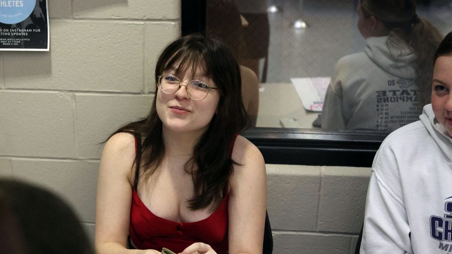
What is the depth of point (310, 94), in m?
2.289
